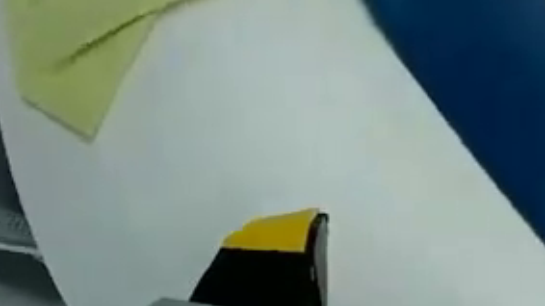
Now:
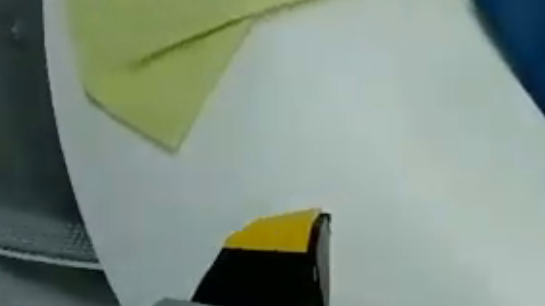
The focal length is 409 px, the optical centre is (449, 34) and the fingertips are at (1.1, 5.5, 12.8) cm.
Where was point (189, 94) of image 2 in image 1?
[104, 86]
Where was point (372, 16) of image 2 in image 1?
[262, 3]
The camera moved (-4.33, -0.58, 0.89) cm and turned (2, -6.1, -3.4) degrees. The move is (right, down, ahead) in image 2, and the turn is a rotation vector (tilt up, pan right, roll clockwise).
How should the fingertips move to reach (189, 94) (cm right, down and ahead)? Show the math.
In image 1: (104, 86)
Lens distortion: too large to triangulate
Depth by eye ≈ 17.2 cm
Right of the camera ≈ -12.9 cm
Down from the camera ≈ 3.0 cm
From the fingertips = (right, down, depth) - fingertips = (-12.9, 3.0, 17.2) - (1.1, 5.5, 12.8) = (-14.0, -2.5, 4.4) cm
Is that point where the fingertips would close? no
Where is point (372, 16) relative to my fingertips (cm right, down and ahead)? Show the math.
In image 1: (262, 3)
Lens distortion: too large to triangulate
Depth by eye ≈ 23.2 cm
Right of the camera = (x - centre x) × depth / focal length = (372 - 449) × 23.2 / 409 = -4.4 cm
Down from the camera = (y - centre y) × depth / focal length = (16 - 34) × 23.2 / 409 = -1.0 cm
From the fingertips = (right, down, depth) - fingertips = (-4.4, -1.0, 23.2) - (1.1, 5.5, 12.8) = (-5.5, -6.5, 10.4) cm
Is that point where the fingertips would close? no
